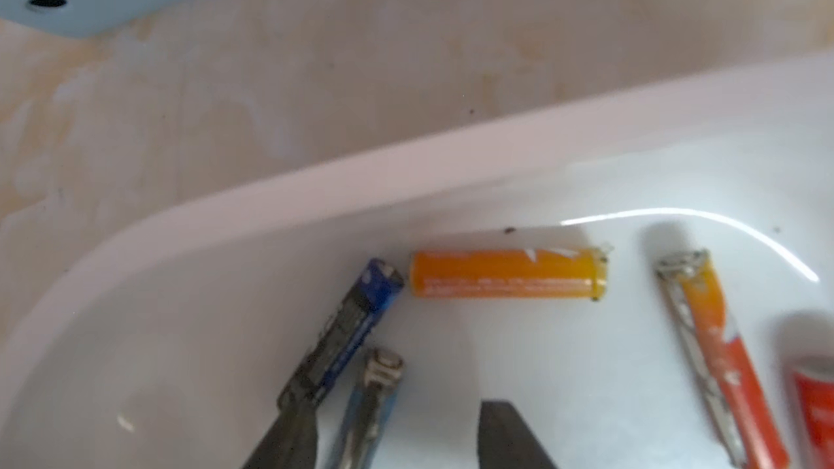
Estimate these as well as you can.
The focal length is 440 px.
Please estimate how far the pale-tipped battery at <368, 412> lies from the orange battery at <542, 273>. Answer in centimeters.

5.3 centimeters.

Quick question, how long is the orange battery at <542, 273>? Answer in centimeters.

4.3 centimeters.

